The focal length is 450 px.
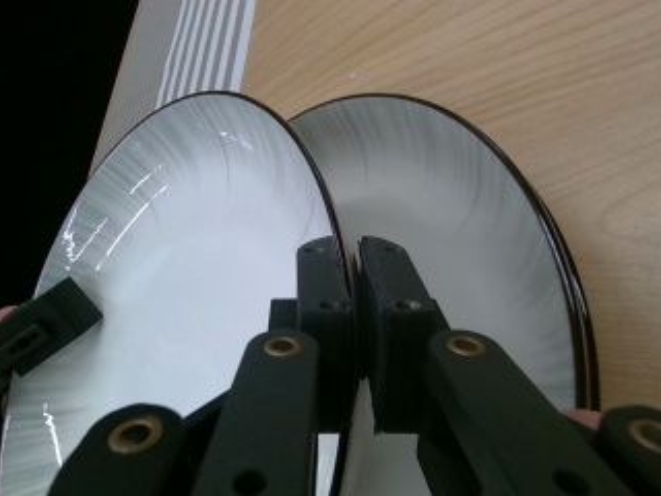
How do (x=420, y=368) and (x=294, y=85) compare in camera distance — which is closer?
(x=420, y=368)

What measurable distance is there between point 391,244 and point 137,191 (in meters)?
0.137

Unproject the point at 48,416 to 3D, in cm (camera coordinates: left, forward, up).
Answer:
(11.6, 17.9, -6.9)

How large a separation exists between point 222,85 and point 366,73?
0.153m

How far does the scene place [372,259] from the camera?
93 millimetres

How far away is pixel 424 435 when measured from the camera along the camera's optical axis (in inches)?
2.97

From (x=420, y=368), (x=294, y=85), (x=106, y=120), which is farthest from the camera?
(x=106, y=120)

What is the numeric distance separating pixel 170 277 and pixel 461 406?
0.149 m

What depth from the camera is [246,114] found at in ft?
0.506

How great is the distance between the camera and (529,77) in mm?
154

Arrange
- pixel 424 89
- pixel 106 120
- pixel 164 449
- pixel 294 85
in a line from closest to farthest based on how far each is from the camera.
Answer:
pixel 164 449
pixel 424 89
pixel 294 85
pixel 106 120

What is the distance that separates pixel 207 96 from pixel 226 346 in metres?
0.092

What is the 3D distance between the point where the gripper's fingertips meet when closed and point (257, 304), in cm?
5.0

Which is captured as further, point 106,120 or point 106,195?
point 106,120

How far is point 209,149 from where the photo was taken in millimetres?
174

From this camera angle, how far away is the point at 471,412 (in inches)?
2.25

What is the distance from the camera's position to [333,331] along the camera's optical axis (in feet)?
0.250

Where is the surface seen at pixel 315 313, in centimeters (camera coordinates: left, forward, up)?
(0.3, 7.6, -1.1)

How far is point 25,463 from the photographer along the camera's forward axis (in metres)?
0.173

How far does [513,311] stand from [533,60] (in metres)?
0.100

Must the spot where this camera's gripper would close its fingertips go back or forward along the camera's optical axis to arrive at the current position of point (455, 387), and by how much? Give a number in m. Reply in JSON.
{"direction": "back", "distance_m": 0.051}

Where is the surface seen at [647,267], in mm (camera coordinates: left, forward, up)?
(-80, 116, -5)

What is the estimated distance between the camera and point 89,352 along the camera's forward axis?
191mm

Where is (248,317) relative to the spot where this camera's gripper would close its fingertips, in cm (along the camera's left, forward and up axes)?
(3.2, 4.0, -1.7)

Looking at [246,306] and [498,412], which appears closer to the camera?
[498,412]

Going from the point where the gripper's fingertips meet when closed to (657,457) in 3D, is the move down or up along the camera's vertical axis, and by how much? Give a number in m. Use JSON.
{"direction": "down", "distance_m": 0.018}
